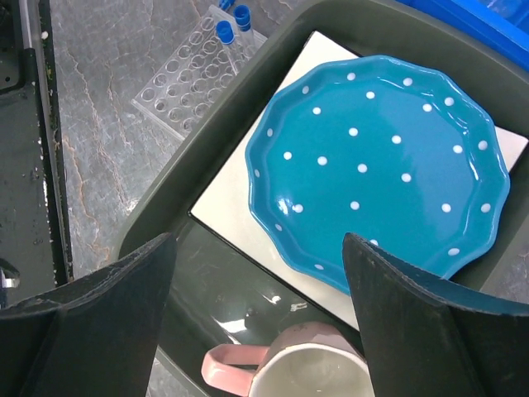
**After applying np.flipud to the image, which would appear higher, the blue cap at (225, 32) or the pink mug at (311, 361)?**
the pink mug

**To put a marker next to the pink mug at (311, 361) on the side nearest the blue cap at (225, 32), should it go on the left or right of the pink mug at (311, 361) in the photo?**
left

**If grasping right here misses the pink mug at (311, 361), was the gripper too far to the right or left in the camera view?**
left

